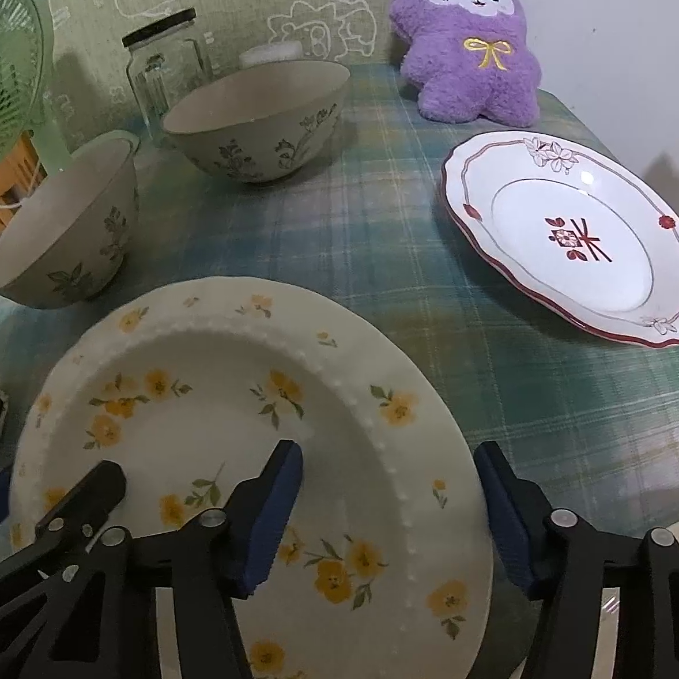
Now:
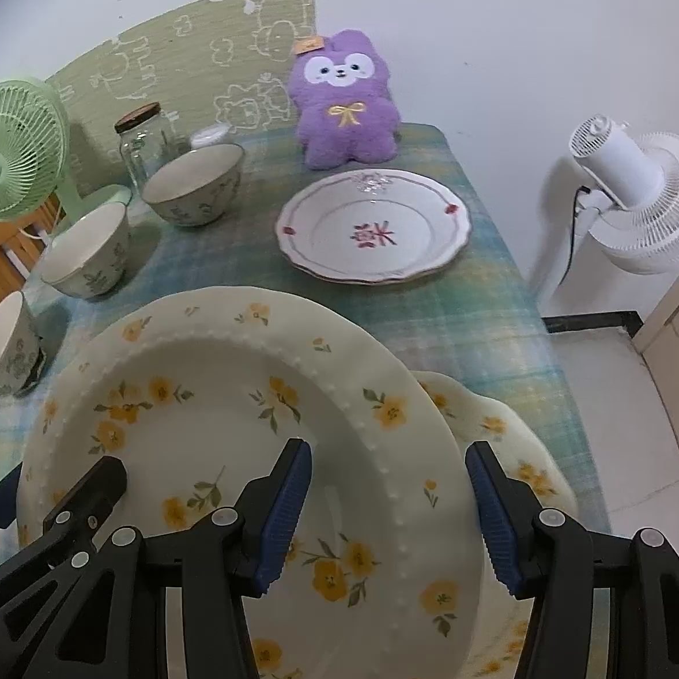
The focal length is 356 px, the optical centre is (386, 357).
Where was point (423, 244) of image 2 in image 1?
[642, 266]
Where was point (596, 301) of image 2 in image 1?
hidden
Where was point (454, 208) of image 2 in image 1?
[670, 221]
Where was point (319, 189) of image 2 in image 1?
[487, 149]
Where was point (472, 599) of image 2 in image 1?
on the gripper
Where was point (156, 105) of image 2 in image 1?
[188, 10]
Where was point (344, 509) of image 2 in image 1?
moved
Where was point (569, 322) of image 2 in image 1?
hidden
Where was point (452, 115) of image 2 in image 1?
[570, 86]
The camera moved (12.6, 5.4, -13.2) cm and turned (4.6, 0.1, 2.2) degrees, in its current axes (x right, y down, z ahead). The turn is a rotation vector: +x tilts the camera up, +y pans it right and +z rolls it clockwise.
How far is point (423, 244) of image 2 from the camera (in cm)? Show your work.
Match in image 1: (642, 266)
Lens distortion: too large to triangulate
Depth ≈ 31.3 cm
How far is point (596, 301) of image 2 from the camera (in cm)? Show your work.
Match in image 1: hidden, so can't triangulate
Depth ≈ 101.8 cm
